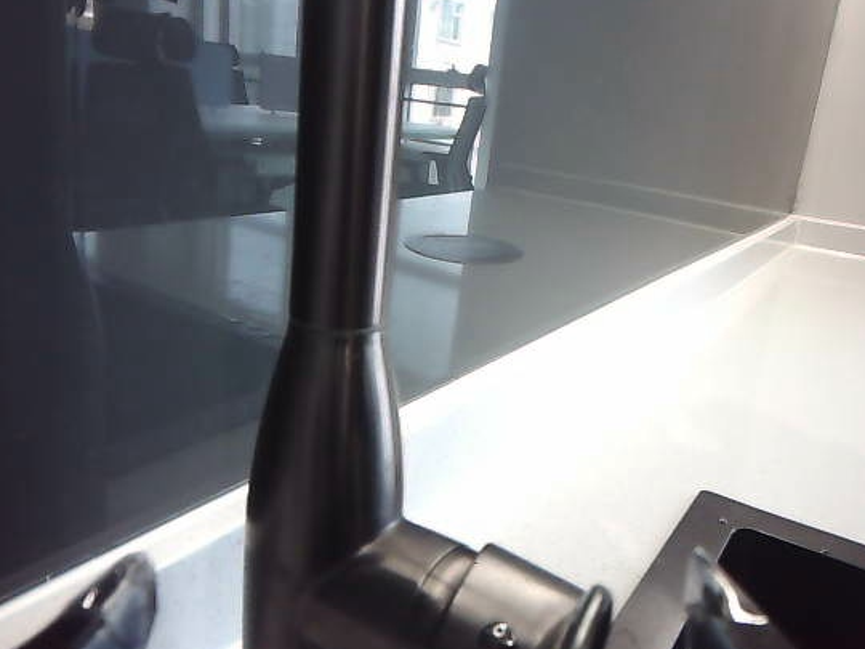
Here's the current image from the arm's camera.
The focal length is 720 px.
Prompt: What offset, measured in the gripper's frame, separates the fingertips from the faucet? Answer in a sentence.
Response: That's 0.9 inches to the left, 2.8 inches down and 2.2 inches forward.

